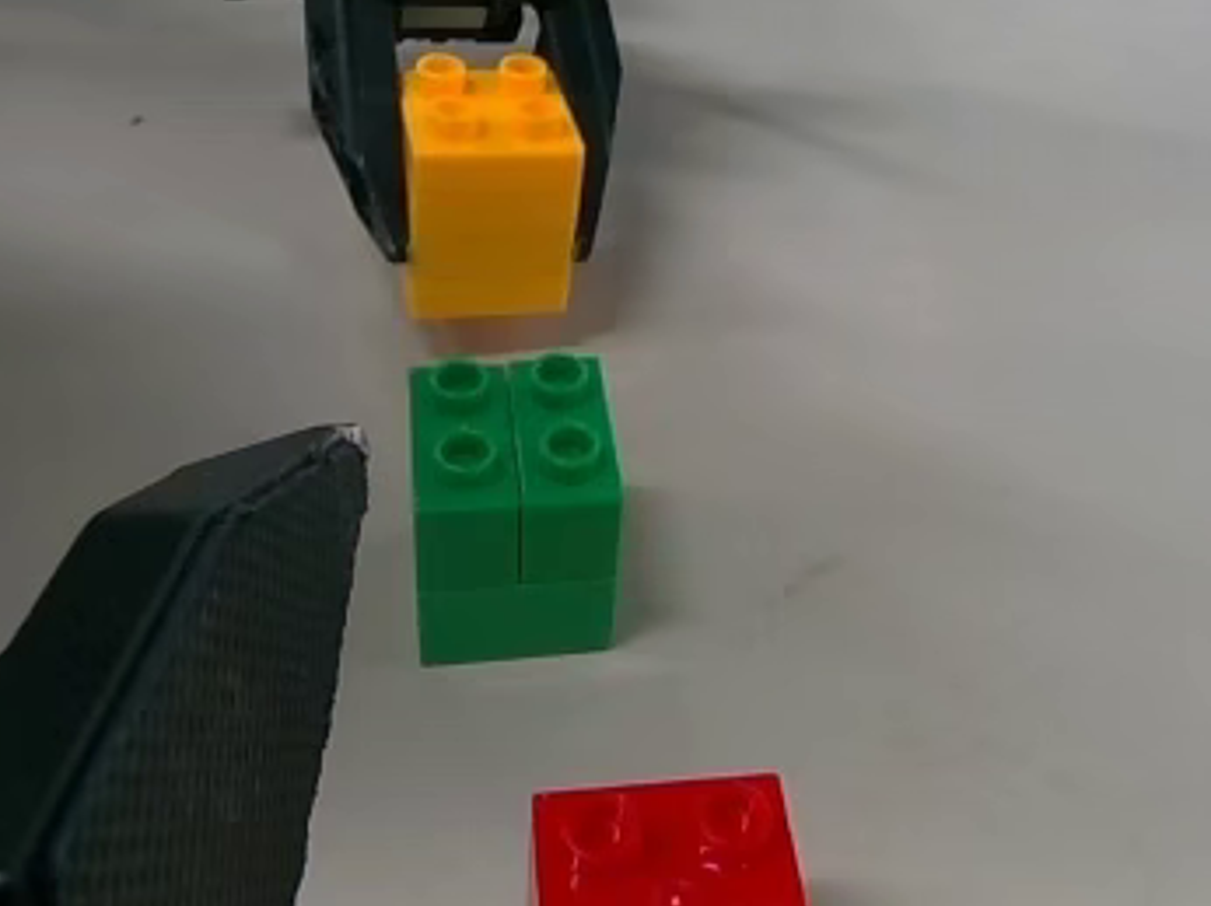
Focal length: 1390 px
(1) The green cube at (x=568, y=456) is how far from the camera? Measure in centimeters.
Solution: Approximately 21.3 cm.
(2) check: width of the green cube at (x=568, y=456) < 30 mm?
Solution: Yes.
